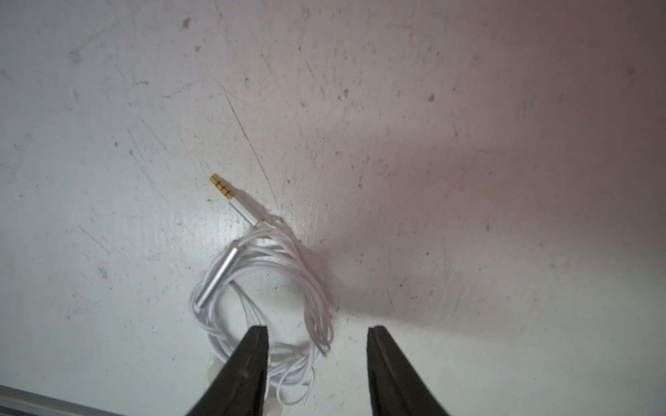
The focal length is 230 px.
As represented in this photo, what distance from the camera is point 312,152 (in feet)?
0.34

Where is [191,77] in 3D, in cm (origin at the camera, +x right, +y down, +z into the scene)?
(-5.7, -5.3, 10.2)

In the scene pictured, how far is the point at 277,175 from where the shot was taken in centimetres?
10.9

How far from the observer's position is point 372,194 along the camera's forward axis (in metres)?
0.11

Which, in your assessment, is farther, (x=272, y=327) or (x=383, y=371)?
(x=272, y=327)

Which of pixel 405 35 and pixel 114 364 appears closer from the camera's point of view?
pixel 405 35

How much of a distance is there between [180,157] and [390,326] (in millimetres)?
131

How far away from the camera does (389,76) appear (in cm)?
9.4

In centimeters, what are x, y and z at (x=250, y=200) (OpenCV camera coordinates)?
(-3.4, -0.3, 11.3)

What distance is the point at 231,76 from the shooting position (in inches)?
3.96

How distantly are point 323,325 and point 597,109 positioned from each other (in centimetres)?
14.6

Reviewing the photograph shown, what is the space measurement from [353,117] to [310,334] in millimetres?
107

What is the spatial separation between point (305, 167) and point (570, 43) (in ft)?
0.36

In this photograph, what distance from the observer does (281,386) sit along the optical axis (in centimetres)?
14.0

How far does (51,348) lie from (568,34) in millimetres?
311

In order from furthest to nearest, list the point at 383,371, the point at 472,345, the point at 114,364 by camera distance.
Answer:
the point at 114,364, the point at 472,345, the point at 383,371

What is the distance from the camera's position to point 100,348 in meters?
0.15

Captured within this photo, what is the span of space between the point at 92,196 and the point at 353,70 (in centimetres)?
14.3

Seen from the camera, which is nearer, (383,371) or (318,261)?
(383,371)

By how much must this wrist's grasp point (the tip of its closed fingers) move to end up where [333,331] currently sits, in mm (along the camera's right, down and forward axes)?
(6, 12, 31)

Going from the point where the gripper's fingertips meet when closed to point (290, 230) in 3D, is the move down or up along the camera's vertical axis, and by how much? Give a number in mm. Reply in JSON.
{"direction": "up", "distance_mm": 40}

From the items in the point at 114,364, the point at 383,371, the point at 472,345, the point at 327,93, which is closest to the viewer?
the point at 383,371

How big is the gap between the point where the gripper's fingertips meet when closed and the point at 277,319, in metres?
0.04

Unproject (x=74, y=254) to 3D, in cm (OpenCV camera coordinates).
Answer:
(-14.0, 2.5, 13.2)

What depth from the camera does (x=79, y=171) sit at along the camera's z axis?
0.390 ft

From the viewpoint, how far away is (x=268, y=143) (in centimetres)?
10.6

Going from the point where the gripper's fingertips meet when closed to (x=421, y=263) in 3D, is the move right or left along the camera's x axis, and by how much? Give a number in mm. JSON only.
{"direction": "right", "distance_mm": 48}
